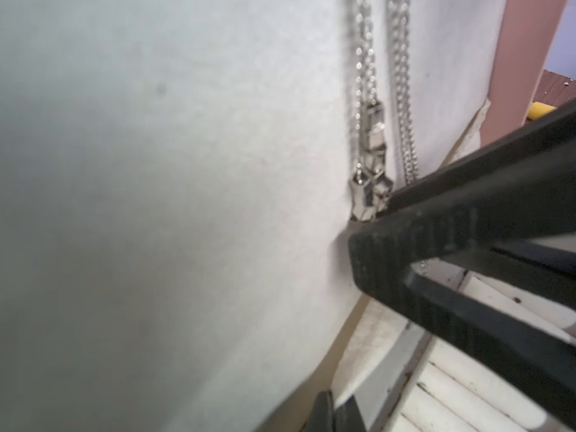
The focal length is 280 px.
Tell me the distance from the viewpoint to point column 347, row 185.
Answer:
Depth: 76 millimeters.
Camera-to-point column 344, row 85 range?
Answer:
I'd say 60 millimeters.
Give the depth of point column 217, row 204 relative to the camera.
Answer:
Maybe 49 millimeters.
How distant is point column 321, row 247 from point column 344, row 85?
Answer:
Roughly 38 millimeters in a straight line.
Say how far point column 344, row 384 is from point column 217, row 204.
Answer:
Estimated: 75 millimeters.
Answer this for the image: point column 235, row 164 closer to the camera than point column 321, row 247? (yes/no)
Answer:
yes
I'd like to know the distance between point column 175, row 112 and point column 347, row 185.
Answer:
My estimate is 46 millimeters.
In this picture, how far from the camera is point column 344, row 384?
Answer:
Looks like 91 millimeters.
